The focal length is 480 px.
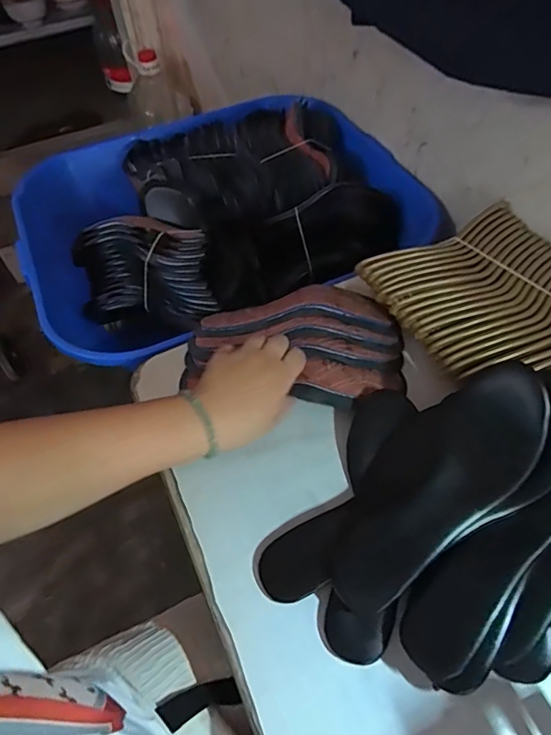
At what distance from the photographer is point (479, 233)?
1.940 feet

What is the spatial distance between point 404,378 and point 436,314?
82 millimetres

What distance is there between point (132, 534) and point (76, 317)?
0.71m

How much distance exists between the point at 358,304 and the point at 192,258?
0.760ft

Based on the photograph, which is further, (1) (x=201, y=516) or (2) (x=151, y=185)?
(2) (x=151, y=185)

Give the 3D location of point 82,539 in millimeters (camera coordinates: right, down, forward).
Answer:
(-498, 443, 1232)

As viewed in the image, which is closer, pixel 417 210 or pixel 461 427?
pixel 461 427

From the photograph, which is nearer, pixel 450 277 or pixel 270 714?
pixel 270 714

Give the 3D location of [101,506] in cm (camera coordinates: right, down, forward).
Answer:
(-45.5, 36.2, 124.5)

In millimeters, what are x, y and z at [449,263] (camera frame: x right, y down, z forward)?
(200, -118, 546)

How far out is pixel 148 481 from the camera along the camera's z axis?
1280mm

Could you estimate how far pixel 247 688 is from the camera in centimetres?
37.8

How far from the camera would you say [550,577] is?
368 millimetres

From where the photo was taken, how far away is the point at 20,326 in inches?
68.90

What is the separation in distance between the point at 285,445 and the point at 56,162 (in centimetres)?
71.6

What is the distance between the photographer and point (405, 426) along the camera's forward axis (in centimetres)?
45.2

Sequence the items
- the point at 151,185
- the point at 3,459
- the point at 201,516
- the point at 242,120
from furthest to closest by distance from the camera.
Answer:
the point at 242,120
the point at 151,185
the point at 201,516
the point at 3,459

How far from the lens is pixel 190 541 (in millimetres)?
448

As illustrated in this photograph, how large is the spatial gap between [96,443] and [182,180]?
1.597 ft

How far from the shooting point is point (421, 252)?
559 millimetres

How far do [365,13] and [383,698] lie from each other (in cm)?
64.1

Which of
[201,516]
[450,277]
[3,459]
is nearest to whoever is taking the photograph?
[3,459]

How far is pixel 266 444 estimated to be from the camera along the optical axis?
1.628 feet
